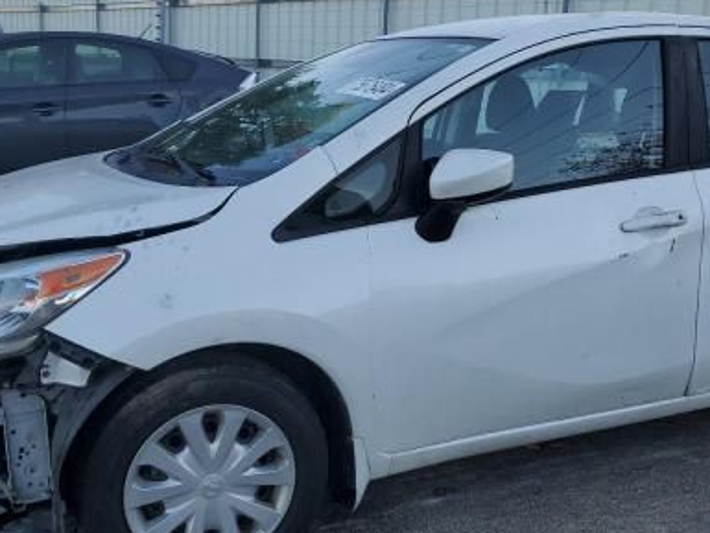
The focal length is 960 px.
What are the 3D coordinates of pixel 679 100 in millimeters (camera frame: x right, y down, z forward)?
(1157, -592, 3379)

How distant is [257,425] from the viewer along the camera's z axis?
2.77 metres

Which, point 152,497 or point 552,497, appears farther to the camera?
point 552,497

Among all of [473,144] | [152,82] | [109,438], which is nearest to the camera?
[109,438]

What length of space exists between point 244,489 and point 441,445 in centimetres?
66

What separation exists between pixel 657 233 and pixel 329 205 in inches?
45.7

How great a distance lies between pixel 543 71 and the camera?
3.22 meters

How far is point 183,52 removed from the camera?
9068mm

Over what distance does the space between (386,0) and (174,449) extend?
9885 millimetres

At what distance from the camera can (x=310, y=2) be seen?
1338 centimetres

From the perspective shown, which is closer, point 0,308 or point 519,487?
point 0,308

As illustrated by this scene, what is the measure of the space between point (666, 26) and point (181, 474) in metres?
2.30

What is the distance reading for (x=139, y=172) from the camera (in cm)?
334

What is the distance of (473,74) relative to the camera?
122 inches

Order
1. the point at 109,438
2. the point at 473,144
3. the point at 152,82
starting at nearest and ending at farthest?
the point at 109,438 → the point at 473,144 → the point at 152,82

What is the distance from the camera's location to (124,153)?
375 cm

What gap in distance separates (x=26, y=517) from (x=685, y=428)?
2.64 meters

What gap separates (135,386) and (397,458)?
0.86m

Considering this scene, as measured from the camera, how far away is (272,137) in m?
3.31

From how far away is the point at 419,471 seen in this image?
3.69 metres

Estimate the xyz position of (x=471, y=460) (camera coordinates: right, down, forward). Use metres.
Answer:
(0.46, 0.77, 3.77)

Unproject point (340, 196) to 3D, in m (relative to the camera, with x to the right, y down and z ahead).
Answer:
(-0.04, -0.21, 2.87)

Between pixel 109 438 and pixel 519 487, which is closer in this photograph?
pixel 109 438
